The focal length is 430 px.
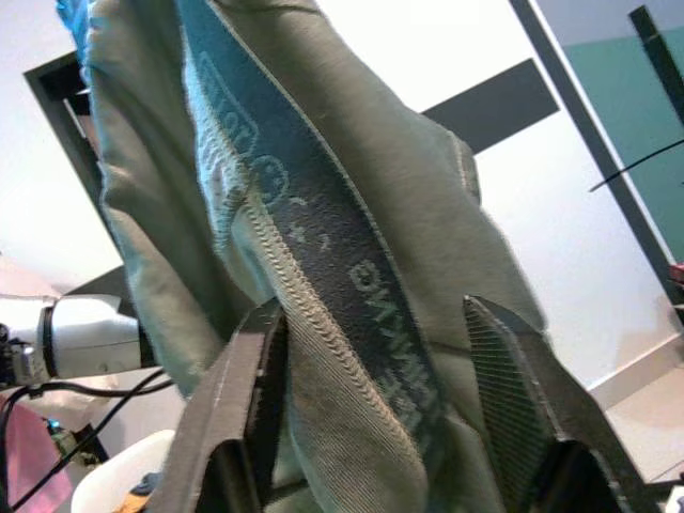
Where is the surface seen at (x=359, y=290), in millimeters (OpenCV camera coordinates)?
(4, 9, 99)

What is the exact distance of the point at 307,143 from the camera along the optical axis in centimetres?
11.0

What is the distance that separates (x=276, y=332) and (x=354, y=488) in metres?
0.04

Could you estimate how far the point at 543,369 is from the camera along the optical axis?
0.259 feet

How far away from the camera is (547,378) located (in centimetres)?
7.7

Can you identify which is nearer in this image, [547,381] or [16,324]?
[547,381]

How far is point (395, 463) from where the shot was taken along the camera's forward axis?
93 mm

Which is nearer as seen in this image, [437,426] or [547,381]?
[547,381]

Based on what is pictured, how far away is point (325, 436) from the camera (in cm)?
9.6

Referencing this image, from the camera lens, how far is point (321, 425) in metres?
0.10

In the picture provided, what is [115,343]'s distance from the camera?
0.34 m

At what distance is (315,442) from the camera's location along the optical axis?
0.317 feet

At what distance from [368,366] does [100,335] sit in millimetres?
307

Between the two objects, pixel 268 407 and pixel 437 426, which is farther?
pixel 437 426

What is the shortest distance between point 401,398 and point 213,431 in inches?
2.17

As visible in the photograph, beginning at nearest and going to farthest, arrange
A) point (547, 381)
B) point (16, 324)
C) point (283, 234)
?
point (547, 381) < point (283, 234) < point (16, 324)

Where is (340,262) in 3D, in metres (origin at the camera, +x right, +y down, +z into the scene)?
(0.000, 0.002, 0.100)

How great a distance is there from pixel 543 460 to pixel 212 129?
109mm

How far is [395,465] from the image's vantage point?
93mm

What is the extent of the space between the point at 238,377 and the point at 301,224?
0.132 ft

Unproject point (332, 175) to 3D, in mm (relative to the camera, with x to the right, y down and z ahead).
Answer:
(-2, -19, 109)

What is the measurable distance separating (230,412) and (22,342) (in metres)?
0.33

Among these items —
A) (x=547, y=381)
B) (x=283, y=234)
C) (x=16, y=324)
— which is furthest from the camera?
(x=16, y=324)
